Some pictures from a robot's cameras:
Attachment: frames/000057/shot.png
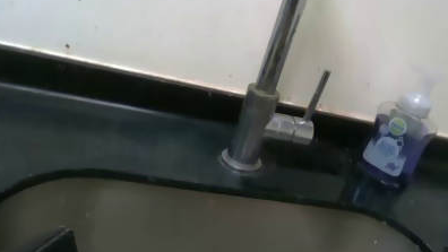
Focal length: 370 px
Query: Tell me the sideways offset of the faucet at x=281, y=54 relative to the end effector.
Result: right 0.019 m
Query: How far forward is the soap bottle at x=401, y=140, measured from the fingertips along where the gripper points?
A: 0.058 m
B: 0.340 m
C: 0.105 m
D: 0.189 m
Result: B
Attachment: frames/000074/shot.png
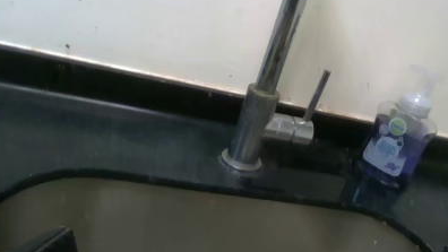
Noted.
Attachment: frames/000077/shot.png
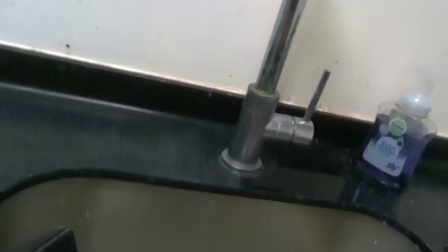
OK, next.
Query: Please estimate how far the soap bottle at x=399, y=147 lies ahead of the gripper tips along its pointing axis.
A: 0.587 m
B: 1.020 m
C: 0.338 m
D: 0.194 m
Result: C
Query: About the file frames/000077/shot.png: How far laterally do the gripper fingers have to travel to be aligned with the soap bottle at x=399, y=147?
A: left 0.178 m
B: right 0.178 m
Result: B
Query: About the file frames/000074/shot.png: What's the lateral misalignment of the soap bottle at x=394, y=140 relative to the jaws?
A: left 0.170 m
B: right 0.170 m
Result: B
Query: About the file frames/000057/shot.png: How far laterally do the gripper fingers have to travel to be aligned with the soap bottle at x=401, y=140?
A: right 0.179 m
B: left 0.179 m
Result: A
